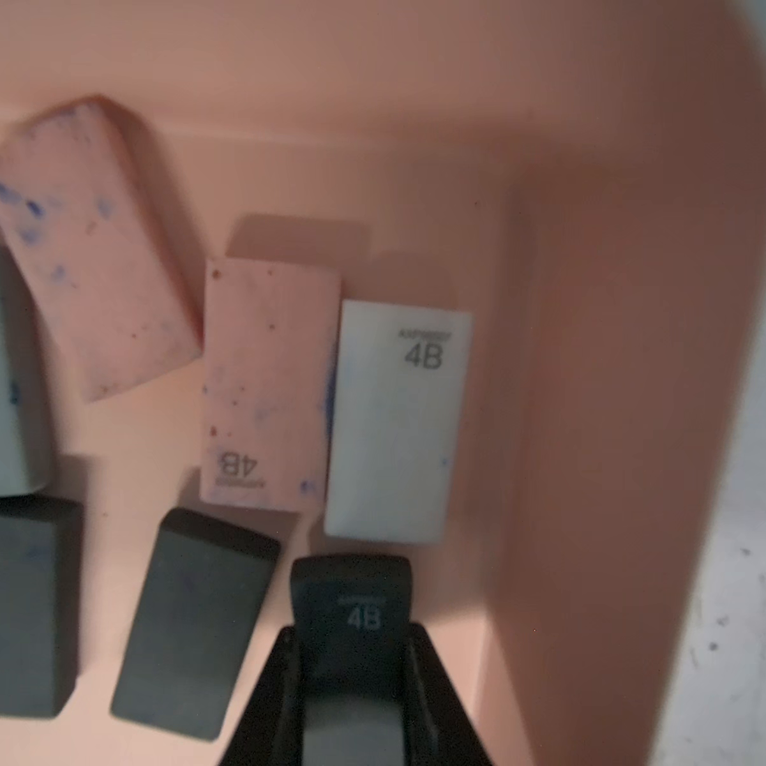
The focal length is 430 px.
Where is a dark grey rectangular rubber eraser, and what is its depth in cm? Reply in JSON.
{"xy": [210, 562], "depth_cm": 8.5}
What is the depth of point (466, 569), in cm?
9.7
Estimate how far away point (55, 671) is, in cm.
9.2
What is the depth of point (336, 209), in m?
0.082
